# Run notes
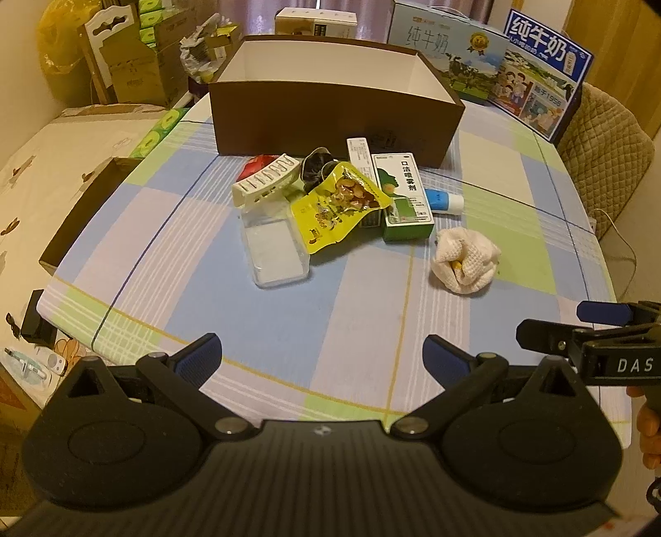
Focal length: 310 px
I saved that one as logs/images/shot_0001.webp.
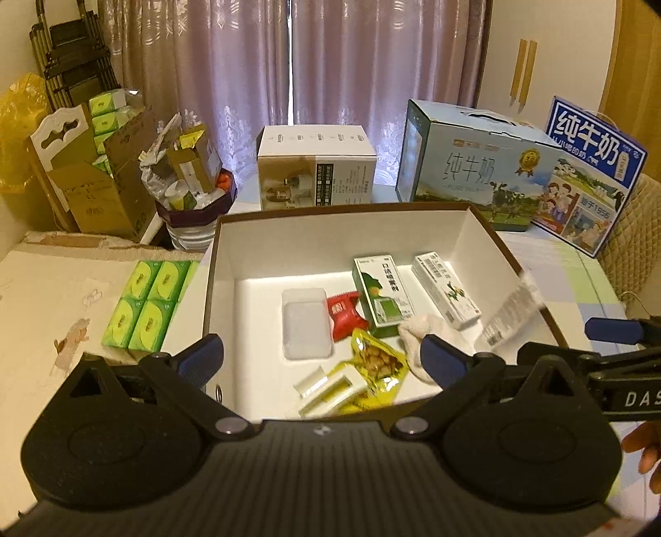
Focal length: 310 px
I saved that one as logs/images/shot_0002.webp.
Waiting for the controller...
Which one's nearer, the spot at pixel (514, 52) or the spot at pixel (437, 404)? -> the spot at pixel (437, 404)
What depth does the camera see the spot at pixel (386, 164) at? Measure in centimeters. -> 146.3 cm
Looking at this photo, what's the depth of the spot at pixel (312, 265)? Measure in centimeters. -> 43.2 cm
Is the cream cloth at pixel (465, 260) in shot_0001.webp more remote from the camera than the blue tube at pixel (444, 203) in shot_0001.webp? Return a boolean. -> false
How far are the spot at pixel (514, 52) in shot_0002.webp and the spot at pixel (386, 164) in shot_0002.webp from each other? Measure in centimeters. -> 85.4 cm
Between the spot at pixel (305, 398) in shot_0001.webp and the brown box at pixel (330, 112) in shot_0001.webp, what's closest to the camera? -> the spot at pixel (305, 398) in shot_0001.webp
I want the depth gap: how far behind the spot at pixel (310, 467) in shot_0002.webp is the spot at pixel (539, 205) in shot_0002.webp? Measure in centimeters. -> 48.5 cm
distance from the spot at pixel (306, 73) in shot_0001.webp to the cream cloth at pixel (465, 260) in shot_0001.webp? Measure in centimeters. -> 47.8 cm
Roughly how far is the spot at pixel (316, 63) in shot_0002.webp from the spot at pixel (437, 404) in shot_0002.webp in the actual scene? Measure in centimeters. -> 143.4 cm
